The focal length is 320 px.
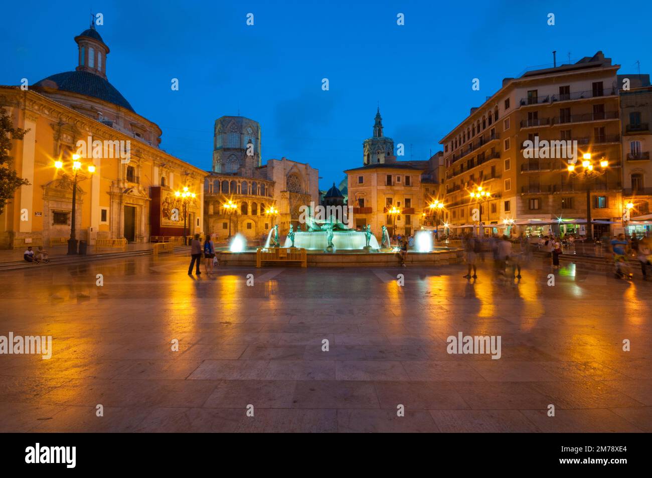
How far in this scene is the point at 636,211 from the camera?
31641 millimetres

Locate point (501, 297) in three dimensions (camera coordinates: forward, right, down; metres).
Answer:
(7.75, 4.21, 1.40)

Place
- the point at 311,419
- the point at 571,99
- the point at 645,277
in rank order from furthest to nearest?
1. the point at 571,99
2. the point at 645,277
3. the point at 311,419

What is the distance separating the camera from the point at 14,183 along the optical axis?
16297 millimetres

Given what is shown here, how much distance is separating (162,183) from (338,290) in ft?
122

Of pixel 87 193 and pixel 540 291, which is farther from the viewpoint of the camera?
pixel 87 193

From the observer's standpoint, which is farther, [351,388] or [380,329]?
[380,329]

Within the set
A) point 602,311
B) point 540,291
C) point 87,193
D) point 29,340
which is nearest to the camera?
point 29,340

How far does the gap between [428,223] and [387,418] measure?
5819 cm

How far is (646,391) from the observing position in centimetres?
303

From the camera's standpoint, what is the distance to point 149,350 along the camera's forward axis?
416 centimetres

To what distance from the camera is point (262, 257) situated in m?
14.2

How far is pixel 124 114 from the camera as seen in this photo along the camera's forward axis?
37.9 meters

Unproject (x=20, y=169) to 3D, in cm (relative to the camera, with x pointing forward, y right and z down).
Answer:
(2175, -2060, -467)

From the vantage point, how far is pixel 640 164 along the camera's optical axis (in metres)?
32.4

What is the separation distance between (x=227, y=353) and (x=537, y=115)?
41.6 meters

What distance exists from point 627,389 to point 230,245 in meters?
30.2

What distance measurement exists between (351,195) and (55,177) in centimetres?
3711

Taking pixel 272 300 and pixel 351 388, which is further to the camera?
pixel 272 300

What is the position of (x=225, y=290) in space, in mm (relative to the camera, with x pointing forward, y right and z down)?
(8641, -2696, 1385)

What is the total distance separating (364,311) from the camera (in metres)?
6.30

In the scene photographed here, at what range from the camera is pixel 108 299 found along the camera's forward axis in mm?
7461

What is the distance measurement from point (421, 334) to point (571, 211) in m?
37.8
